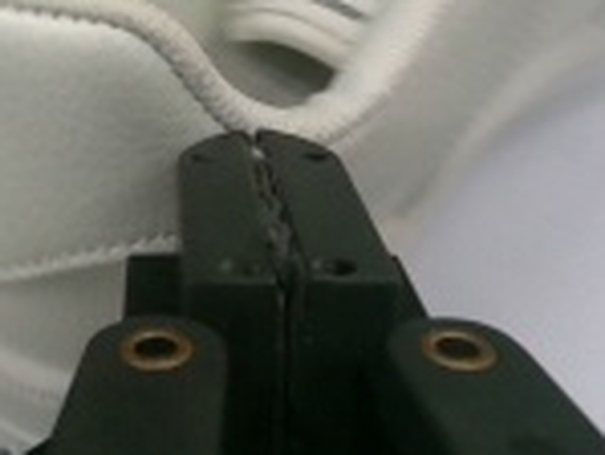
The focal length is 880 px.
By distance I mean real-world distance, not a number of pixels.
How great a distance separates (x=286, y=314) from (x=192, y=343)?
0.49 inches

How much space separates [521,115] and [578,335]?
63 millimetres

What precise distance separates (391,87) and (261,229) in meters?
0.08

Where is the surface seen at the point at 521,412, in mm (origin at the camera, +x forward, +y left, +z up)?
(67, -15, -13)

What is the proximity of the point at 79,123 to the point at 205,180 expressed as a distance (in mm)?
27

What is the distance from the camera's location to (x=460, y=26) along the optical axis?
17.1 centimetres

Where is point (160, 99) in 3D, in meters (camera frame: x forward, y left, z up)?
(0.119, 0.020, 0.018)

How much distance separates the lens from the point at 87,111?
0.12 meters

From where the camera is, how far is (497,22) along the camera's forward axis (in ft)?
0.59

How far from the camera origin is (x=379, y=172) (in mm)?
173

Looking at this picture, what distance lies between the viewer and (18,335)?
14.9cm

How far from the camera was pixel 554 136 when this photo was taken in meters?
0.23

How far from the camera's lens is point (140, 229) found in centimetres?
13.2

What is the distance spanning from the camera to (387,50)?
6.39 inches

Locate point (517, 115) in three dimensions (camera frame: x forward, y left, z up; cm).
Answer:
(22.9, -5.3, 2.9)

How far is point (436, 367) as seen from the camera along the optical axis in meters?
0.07
